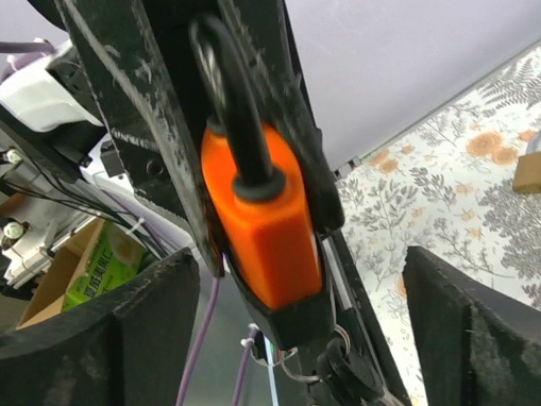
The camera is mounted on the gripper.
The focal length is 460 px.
In terms of depth, which comes first from the camera: the spot at column 434, row 192 or the spot at column 261, row 19? Format: JSON
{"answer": "spot at column 261, row 19"}
Roughly how far is the spot at column 472, row 401 from the spot at column 442, row 166 in the actual scene (inches)? Format: JSON
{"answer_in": 22.5}
What's the camera depth reading for the spot at column 10, row 388 (inches)? Format: JSON
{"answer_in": 2.2}
Is the spot at column 472, row 401 nearer the camera than the spot at column 73, row 252 is? Format: JSON
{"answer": true}
depth of the spot at column 442, row 166
(Unit: inches) Format: JSON
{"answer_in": 24.1}
Find the depth of the spot at column 267, row 219. (Unit: inches) Format: JSON
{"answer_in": 3.3}
how far apart the spot at column 267, row 219 and the spot at column 261, row 19
(Unit: inches) Format: JSON
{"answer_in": 2.5}
